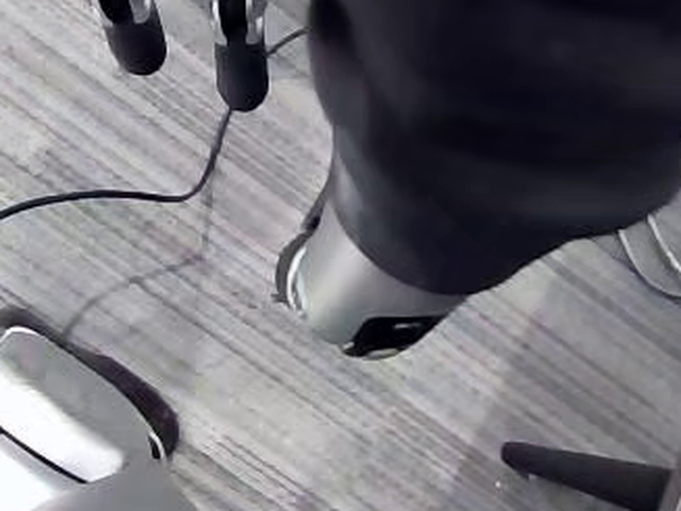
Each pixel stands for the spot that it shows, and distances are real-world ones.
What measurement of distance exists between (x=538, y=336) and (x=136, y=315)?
42.8 cm

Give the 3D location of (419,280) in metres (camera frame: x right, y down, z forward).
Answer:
(0.013, 0.004, 0.102)

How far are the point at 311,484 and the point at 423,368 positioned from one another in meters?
0.159

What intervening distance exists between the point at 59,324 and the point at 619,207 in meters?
0.572

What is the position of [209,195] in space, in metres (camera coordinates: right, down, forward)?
(-0.131, -0.060, 0.614)

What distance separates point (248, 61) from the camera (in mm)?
184

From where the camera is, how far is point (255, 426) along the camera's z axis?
0.616 m

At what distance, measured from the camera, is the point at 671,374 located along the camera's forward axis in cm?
75.8

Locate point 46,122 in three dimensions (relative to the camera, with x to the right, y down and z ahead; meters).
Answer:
(-0.278, -0.125, 0.570)

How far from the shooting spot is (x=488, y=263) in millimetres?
97

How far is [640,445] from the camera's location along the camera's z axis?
2.420 feet

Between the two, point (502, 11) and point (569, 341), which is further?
point (569, 341)

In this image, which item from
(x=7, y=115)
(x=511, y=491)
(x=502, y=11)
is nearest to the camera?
(x=502, y=11)

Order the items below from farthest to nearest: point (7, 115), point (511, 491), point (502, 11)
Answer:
point (511, 491) → point (7, 115) → point (502, 11)

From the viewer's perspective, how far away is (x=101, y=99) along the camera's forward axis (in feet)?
1.924

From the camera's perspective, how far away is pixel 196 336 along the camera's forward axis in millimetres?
604

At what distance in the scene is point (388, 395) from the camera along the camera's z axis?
0.659 metres

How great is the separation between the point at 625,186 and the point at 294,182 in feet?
1.891

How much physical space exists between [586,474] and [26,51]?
0.629m

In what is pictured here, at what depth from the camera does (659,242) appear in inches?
30.35

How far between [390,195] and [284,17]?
622 millimetres

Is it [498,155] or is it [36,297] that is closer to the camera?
[498,155]
